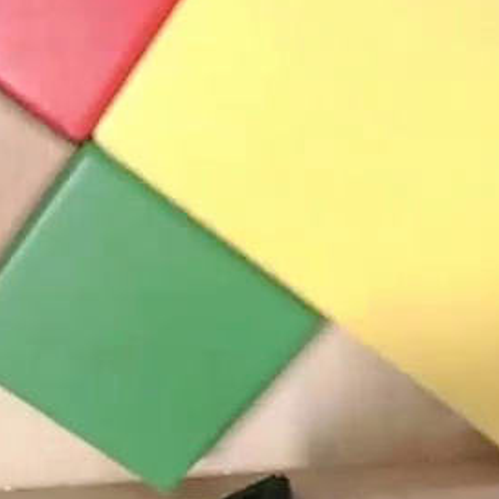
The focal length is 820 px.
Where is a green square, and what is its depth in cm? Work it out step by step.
Position in the image: (129, 312)
Edges: (15, 243), (241, 413)
Size in the image = sqrt((241 - 15)^2 + (413 - 243)^2) = 283 px
True size ≈ 3.7 cm
Distance = focal length * true size / size in the image = 820 * 3.7 / 283 = 10.7 cm
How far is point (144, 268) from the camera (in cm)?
10.8
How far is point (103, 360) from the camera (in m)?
0.114
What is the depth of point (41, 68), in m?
0.097
